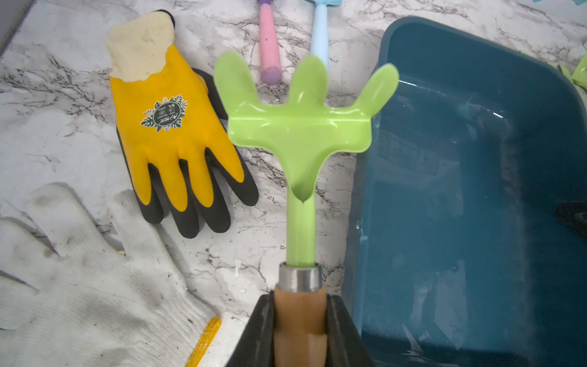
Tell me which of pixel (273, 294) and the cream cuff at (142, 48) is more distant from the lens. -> cream cuff at (142, 48)
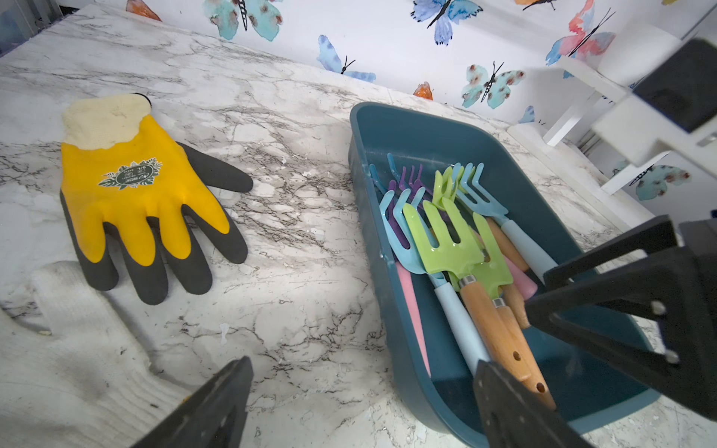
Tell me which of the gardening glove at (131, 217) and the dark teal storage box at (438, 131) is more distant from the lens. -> dark teal storage box
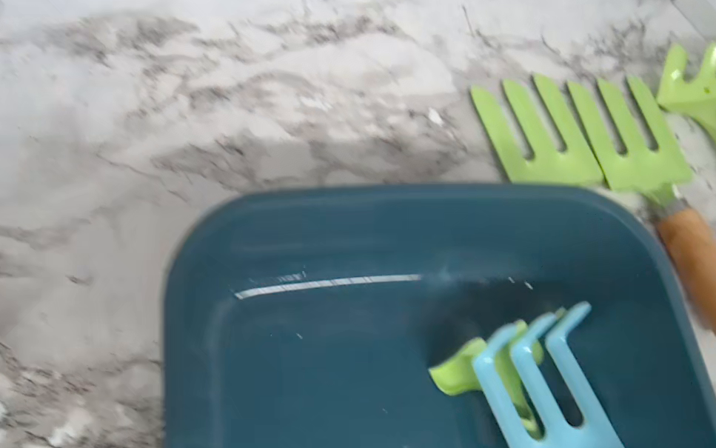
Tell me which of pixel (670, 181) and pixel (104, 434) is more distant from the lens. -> pixel (670, 181)
